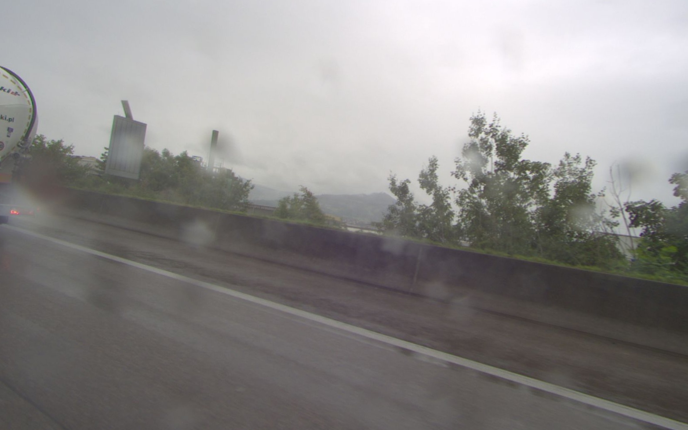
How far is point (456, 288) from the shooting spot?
30.4 feet

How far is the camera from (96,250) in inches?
397

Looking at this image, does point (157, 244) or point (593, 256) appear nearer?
point (157, 244)

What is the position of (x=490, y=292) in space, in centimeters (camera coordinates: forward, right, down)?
(882, 306, 155)

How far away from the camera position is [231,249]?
1313cm

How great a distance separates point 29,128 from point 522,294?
10824 mm

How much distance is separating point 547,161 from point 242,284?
14729mm

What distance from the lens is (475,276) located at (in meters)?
9.05

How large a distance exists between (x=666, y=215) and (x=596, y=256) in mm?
2884

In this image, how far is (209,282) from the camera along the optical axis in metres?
8.04

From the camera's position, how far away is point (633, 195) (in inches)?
558

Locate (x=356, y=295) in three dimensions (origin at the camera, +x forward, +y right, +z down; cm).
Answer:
(867, 27, 155)

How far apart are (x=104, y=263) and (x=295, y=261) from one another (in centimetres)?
450

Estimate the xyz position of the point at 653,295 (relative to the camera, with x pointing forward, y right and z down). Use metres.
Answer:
(7.28, 5.45, 1.36)

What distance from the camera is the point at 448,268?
943 centimetres

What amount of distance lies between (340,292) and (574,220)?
13.0 metres

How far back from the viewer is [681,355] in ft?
22.1

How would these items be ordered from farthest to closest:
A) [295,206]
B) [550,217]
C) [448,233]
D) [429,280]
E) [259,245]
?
[295,206], [448,233], [550,217], [259,245], [429,280]

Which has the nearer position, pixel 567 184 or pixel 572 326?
pixel 572 326

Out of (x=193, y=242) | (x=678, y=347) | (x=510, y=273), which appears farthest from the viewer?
(x=193, y=242)

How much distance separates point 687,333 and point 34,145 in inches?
469

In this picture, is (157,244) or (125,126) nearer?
(157,244)

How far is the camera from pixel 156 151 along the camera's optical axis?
3378 centimetres
